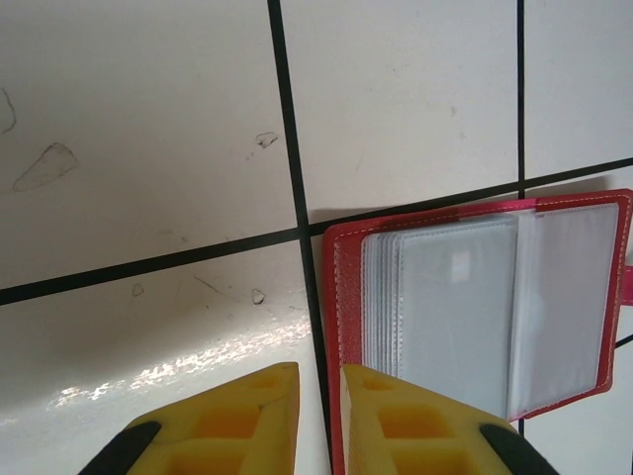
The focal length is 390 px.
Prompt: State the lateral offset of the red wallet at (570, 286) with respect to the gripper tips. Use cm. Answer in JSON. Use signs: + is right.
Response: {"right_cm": 11.4}

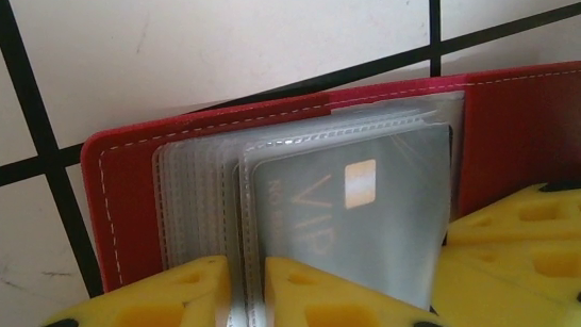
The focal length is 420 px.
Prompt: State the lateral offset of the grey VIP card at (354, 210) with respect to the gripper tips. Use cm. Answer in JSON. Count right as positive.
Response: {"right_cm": 2.6}

